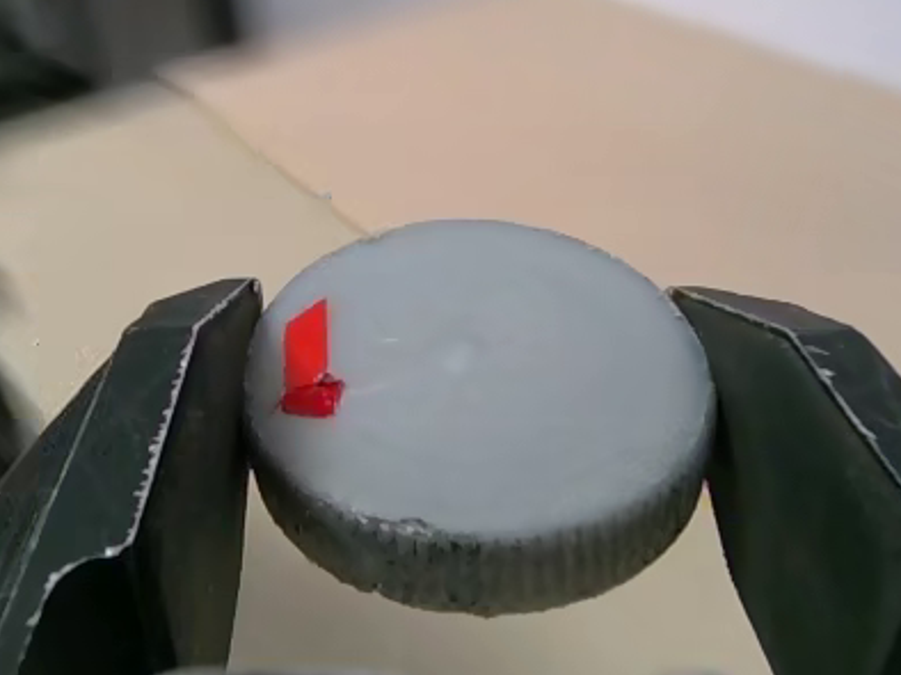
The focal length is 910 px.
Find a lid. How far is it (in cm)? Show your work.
Position in the image: (481, 410)
Endpoints: (245, 418), (714, 418)
Apparent size = 714 − 245 = 469 px
Physical size ≈ 4.4 cm
Distance from the camera = focal length × physical size / apparent size = 910 × 4.4 / 469 = 8.5 cm
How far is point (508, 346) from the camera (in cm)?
9.0
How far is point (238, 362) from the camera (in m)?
0.089
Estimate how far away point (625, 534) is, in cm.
7.5
